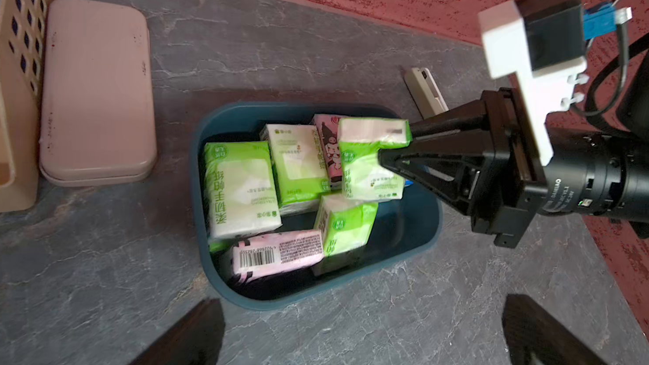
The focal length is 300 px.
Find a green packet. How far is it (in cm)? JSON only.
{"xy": [365, 135], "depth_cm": 21.8}
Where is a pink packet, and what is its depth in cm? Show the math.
Location: (266, 254)
Opposite edges: (232, 263), (322, 241)
Apparent span = √((322 - 232)² + (263 - 241)²) = 93 px
True span ≈ 7.1 cm
Distance from the camera = focal length · true span / apparent span = 300 · 7.1 / 93 = 22.9 cm
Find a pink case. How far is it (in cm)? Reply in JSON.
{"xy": [96, 124], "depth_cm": 23.3}
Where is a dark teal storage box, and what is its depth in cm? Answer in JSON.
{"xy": [407, 225], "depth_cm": 36.6}
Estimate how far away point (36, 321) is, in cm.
19.3
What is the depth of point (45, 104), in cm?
22.2
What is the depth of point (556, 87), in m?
0.165
